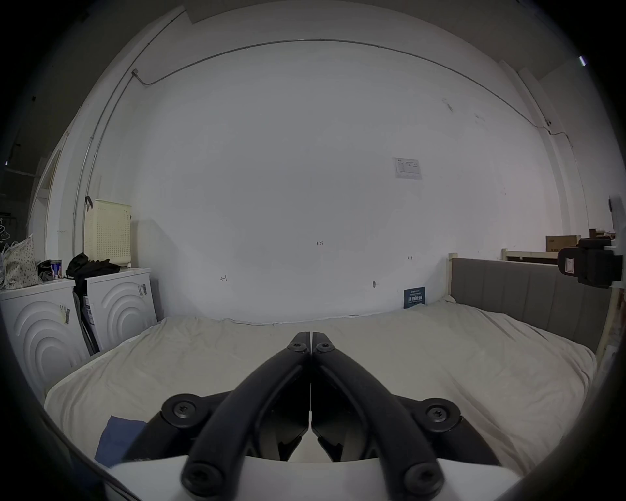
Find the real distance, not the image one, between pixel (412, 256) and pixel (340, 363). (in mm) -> It's about 1272 millimeters.
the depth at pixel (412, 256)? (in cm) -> It's roughly 115.8 centimeters from the lens.
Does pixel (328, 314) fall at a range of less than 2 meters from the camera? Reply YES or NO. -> YES
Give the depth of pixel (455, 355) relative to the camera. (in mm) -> 480 millimeters.
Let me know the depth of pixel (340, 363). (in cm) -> 7.3 centimeters or so.
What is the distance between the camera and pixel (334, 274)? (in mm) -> That's 1145 millimeters.
